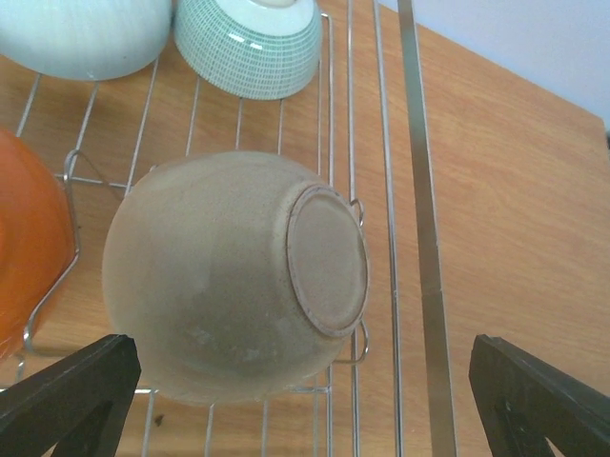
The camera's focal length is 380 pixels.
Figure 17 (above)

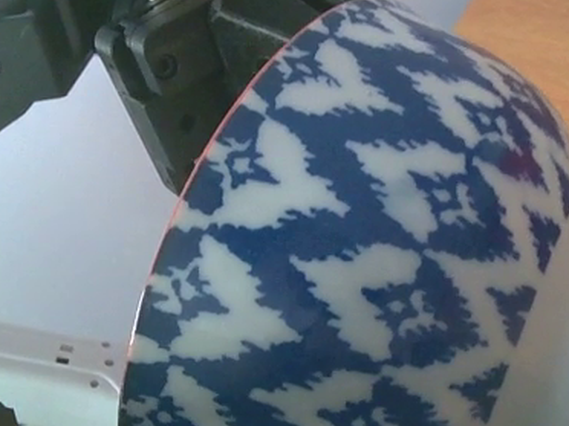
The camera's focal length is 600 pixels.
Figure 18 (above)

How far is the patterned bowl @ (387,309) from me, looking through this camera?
7.3cm

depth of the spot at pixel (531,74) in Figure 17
45.2cm

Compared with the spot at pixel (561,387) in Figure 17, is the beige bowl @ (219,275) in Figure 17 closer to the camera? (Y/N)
N

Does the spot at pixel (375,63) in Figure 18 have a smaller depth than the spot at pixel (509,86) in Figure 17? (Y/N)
Y

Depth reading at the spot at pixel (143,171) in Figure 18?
65.7cm

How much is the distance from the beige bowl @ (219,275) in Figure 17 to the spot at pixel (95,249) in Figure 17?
14.2cm

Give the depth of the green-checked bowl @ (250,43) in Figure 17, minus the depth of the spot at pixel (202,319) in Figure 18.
16.6cm

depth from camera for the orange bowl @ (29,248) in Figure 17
12.7cm

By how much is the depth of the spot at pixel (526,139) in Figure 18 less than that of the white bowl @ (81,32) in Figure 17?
12.0cm

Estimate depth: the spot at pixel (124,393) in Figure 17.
9.0cm

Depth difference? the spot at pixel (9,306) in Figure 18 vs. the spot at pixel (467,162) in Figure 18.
62.3cm

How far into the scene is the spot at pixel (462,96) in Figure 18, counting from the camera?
8.5cm

